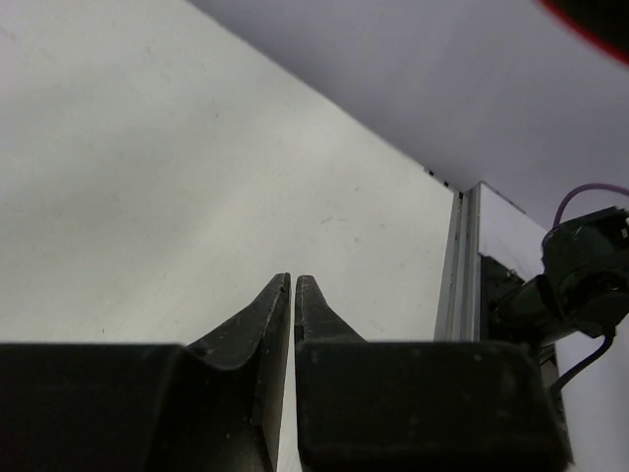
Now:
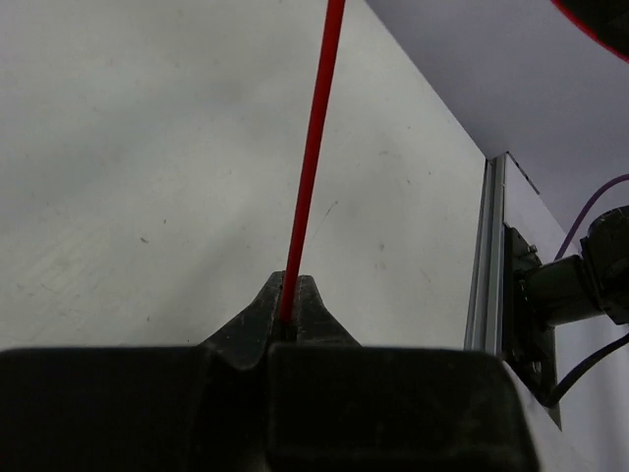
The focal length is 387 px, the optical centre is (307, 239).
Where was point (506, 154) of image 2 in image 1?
[481, 184]
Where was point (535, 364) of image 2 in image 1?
hidden
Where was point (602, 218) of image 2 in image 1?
[551, 234]
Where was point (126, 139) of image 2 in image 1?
[73, 267]
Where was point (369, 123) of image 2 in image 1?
[313, 194]
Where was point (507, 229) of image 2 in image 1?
[483, 258]
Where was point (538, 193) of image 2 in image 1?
[524, 212]
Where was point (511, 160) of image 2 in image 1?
[488, 189]
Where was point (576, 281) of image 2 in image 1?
[543, 302]
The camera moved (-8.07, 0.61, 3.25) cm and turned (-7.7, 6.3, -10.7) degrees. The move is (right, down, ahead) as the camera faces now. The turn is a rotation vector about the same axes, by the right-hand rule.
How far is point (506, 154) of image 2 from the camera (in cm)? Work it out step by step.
Match in image 1: (481, 184)
Lens distortion: small
With the camera's turn undone = (481, 184) rotated by (7.7, -6.3, 10.7) degrees = (447, 163)
Shift in x = 447 - 506 = -59 px
Pixels from centre = 447 - 307 = 140 px
Depth = (focal length × move right - pixels from centre × move ahead) / shift = (387 × (-8.07) - 140 × 3.25) / (-59) = (-3123.09 - 455) / (-59) = -3578.09 / (-59) = 60.6 cm
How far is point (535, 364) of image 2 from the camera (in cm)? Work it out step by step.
Match in image 1: hidden, so can't triangulate
Estimated depth ≈ 36.0 cm
